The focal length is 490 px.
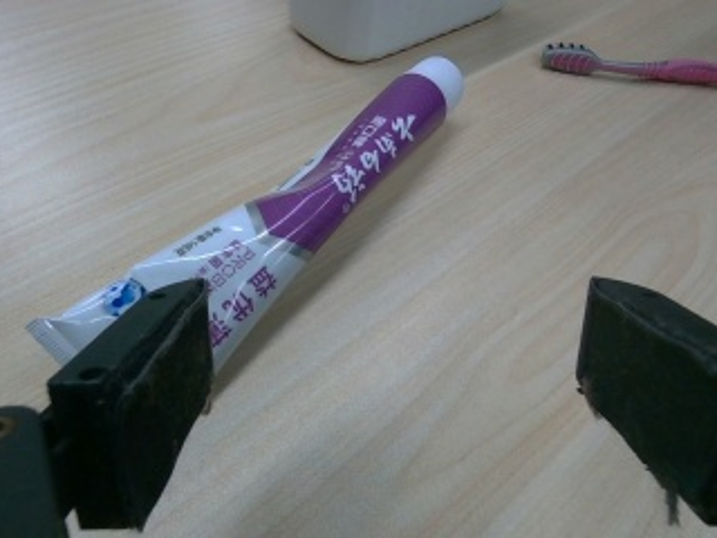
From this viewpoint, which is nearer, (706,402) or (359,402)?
(706,402)

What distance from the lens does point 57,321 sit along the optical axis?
0.111 metres

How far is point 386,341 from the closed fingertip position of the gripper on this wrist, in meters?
0.049

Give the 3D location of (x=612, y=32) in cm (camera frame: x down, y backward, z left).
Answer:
(-16.0, -32.6, -17.2)

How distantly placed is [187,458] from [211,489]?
0.011 meters

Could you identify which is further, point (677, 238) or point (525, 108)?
point (525, 108)

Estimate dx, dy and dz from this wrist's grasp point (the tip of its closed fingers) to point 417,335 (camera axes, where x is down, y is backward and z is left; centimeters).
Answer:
(1.5, -4.9, -1.0)

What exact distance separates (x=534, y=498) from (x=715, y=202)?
0.172 m

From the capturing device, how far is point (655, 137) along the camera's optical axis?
9.82 inches

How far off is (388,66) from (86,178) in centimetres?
16.6

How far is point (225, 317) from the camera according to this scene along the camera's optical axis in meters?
0.139

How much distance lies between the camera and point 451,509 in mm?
129

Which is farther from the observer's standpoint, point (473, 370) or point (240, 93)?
point (240, 93)

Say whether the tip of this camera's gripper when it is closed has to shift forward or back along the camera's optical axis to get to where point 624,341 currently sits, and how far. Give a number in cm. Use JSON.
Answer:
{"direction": "back", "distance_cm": 3.1}

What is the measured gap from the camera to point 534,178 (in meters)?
0.220

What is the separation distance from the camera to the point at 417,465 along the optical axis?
0.136m

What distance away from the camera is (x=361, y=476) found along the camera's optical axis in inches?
5.22

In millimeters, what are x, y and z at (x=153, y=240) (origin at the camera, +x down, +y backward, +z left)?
(-10, -178, 75)

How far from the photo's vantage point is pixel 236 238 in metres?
0.149

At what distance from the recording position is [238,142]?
0.217 meters

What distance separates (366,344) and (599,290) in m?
0.083

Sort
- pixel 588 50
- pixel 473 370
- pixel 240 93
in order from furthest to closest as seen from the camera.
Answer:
pixel 588 50
pixel 240 93
pixel 473 370

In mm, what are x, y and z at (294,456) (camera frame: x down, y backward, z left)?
(52, -134, 18)

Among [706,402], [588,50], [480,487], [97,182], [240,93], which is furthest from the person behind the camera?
[588,50]

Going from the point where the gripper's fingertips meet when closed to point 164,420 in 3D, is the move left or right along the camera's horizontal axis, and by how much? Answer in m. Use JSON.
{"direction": "left", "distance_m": 0.040}

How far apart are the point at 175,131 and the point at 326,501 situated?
0.558 ft

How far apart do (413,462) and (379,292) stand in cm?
5.9
